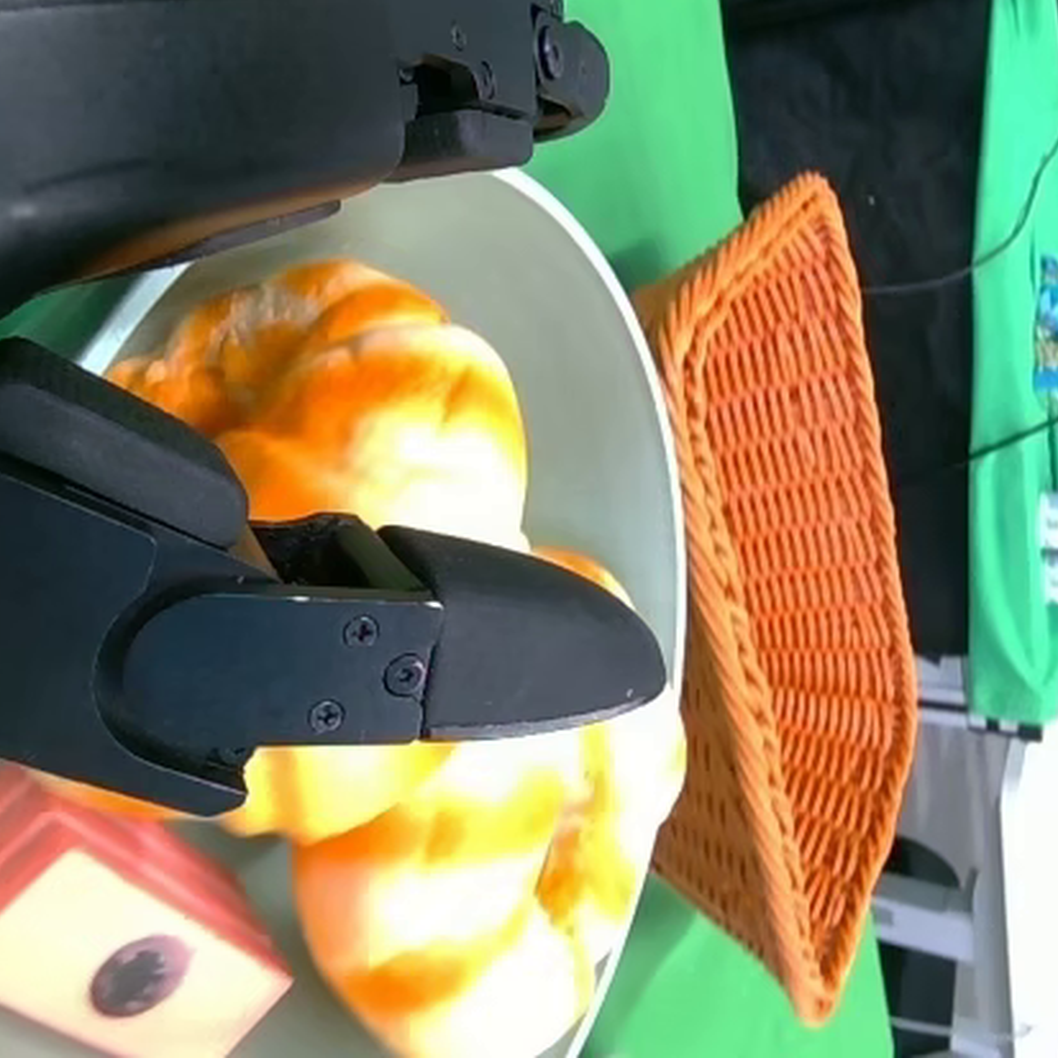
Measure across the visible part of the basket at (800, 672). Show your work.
Physical size ~ 29.1 cm
Edge pixels: (766, 202), (792, 1003)
Size in pixels = sqrt((792 - 766)**2 + (1003 - 202)**2) = 801 px
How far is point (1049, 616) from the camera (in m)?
0.93
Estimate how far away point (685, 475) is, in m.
0.28
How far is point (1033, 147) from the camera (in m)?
0.83
